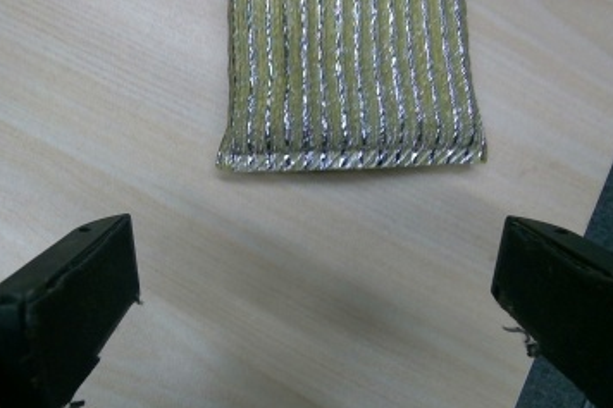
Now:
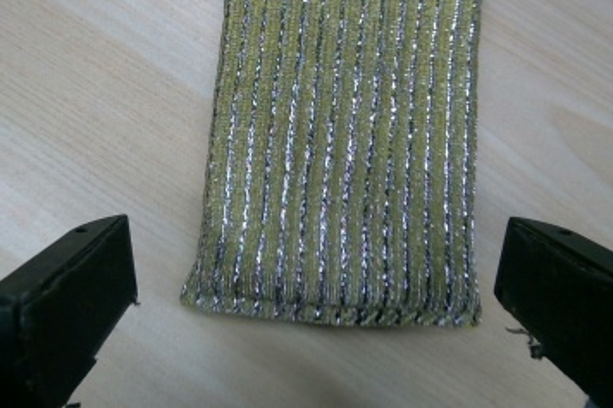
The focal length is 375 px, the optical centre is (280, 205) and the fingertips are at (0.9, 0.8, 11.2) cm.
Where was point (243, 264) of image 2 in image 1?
[273, 117]
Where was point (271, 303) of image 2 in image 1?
[300, 155]
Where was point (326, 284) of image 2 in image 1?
[348, 127]
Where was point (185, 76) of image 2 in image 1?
out of view
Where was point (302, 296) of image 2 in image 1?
[328, 139]
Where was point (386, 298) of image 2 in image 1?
[403, 135]
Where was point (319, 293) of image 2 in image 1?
[343, 133]
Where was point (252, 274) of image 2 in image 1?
[281, 123]
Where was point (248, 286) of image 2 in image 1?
[279, 136]
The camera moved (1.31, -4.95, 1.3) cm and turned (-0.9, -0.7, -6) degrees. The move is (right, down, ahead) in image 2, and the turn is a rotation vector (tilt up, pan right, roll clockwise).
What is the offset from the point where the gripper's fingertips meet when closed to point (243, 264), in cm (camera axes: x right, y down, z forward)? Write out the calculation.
Same point in image 1: (273, 117)
Lens distortion: small
With the camera's turn undone = (273, 117) rotated by (0.9, 0.7, 6) degrees = (287, 111)
Parallax in y = 111 - 264 = -153 px
Pixels from centre = 111 - 205 = -94 px
Depth = (focal length * move down - pixels from centre * move ahead) / parallax = (375 * (-4.95) - (-94) * 1.3) / (-153) = (-1856.25 - (-122.2)) / (-153) = -1734.05 / (-153) = 11.3 cm
Right of the camera = (x - centre x) * depth / focal length = (243 - 280) * 11.3 / 375 = -1.1 cm
Down from the camera = (y - centre y) * depth / focal length = (264 - 205) * 11.3 / 375 = 1.8 cm
From the fingertips = (right, down, depth) - fingertips = (-1.1, 1.8, 11.3) - (0.9, 0.8, 11.2) = (-2.0, 1.0, 0.1) cm
Would closing now pinch that exact spot? maybe
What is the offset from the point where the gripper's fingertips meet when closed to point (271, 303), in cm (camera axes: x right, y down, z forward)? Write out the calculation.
Same point in image 1: (300, 155)
Lens distortion: small
With the camera's turn undone = (300, 155) rotated by (0.9, 0.7, 6) degrees = (310, 152)
Parallax in y = 152 - 303 = -151 px
Pixels from centre = 152 - 205 = -53 px
Depth = (focal length * move down - pixels from centre * move ahead) / parallax = (375 * (-4.95) - (-53) * 1.3) / (-151) = (-1856.25 - (-68.9)) / (-151) = -1787.35 / (-151) = 11.8 cm
Right of the camera = (x - centre x) * depth / focal length = (271 - 280) * 11.8 / 375 = -0.3 cm
Down from the camera = (y - centre y) * depth / focal length = (303 - 205) * 11.8 / 375 = 3.1 cm
From the fingertips = (right, down, depth) - fingertips = (-0.3, 3.1, 11.8) - (0.9, 0.8, 11.2) = (-1.2, 2.3, 0.6) cm
Would closing now pinch that exact spot? no
